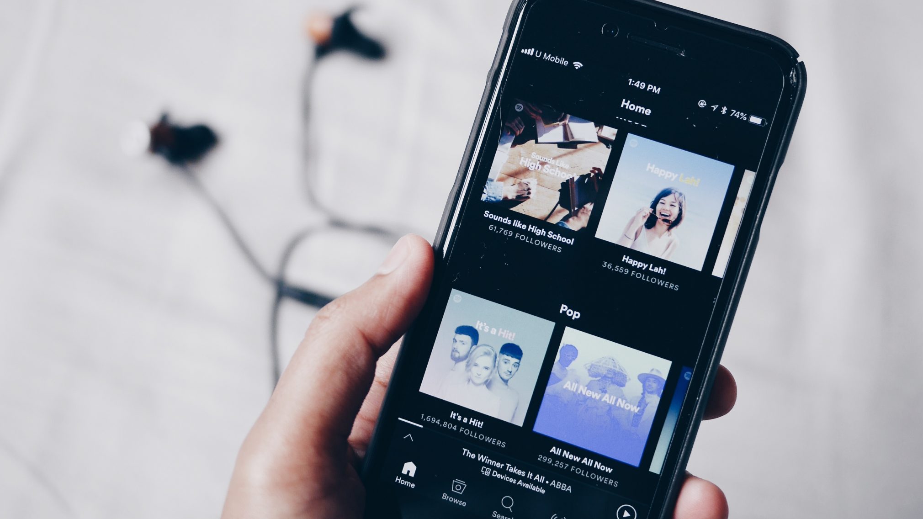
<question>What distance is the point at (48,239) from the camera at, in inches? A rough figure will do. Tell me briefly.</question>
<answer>Measured from the camera, the point at (48,239) is 10 in away.</answer>
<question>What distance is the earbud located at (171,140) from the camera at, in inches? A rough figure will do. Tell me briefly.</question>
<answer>Measured from the camera, the earbud located at (171,140) is 10 in away.</answer>
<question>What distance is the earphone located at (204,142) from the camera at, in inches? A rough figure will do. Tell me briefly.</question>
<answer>Measured from the camera, the earphone located at (204,142) is 10 in away.</answer>
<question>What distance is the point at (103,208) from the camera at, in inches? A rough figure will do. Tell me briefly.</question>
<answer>Measured from the camera, the point at (103,208) is 10 in away.</answer>
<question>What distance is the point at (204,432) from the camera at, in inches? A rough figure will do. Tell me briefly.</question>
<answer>Measured from the camera, the point at (204,432) is 9 in away.</answer>
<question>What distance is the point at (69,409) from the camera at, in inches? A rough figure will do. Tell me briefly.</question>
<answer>Measured from the camera, the point at (69,409) is 9 in away.</answer>
